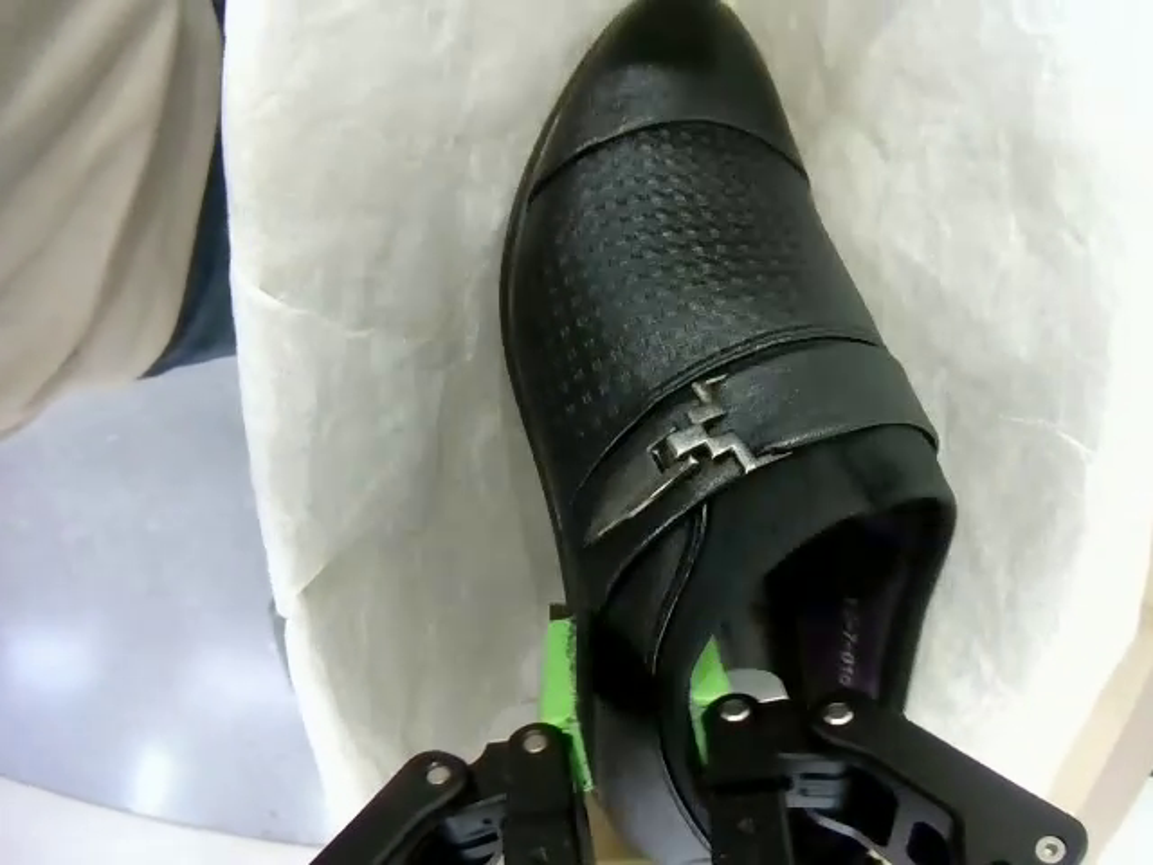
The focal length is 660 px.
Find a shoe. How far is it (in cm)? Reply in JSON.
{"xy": [734, 440], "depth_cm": 10.6}
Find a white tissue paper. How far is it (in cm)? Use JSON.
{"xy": [975, 136], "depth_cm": 13.8}
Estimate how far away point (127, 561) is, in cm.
124.2
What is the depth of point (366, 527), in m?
0.143
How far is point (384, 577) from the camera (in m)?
0.149
